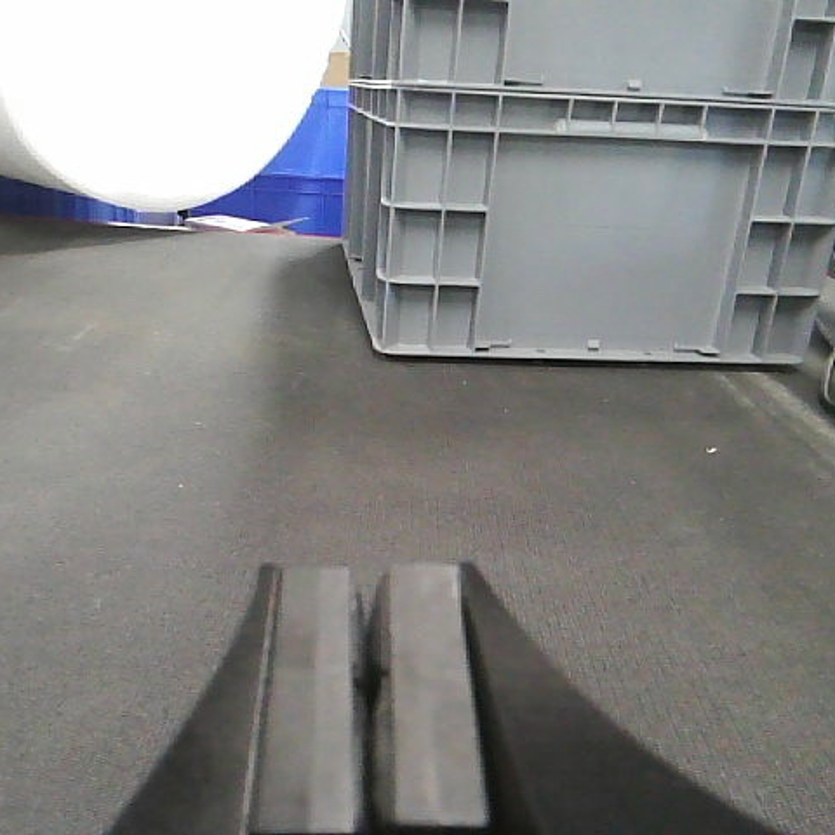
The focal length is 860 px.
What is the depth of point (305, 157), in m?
1.599
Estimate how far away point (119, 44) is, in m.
1.094
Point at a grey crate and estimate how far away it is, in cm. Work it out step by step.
Pixel: (602, 174)
Endpoints: (592, 359), (606, 100)
Size in the image = √((606 - 592)² + (359 - 100)²) = 259 px
Real size ≈ 22.0 cm
Depth = focal length · real size / size in the image = 860 · 22.0 / 259 = 73.1 cm
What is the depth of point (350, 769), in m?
0.074
